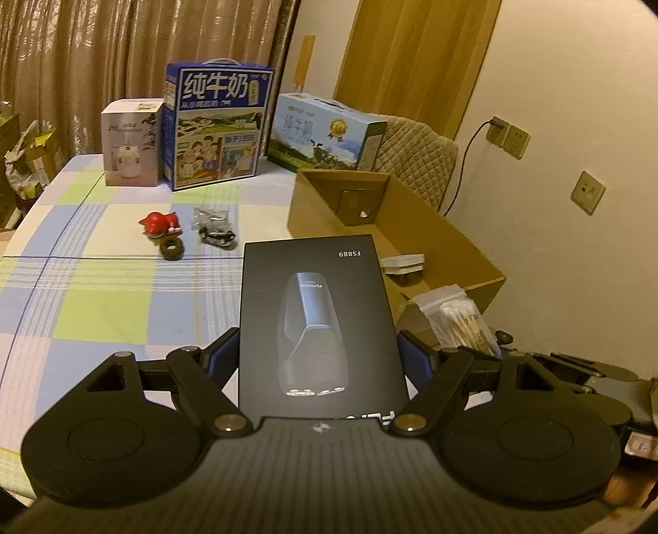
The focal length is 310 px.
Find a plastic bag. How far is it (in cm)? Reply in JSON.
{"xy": [457, 323], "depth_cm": 21.7}
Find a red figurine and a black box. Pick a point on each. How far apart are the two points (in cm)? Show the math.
Red figurine: at (156, 223), depth ≈ 46.3 cm
Black box: at (318, 347), depth ≈ 13.1 cm
Difference across the image ≈ 29.6 cm
Depth difference = 46.3 - 13.1 = 33.2 cm
Total distance = √(difference across the image² + depth difference²) = √(29.6² + 33.2²) = 44.5 cm
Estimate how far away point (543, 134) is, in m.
0.66
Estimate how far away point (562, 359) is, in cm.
17.4
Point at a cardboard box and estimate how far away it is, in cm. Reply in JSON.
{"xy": [313, 132], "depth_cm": 72.3}
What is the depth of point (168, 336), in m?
0.35
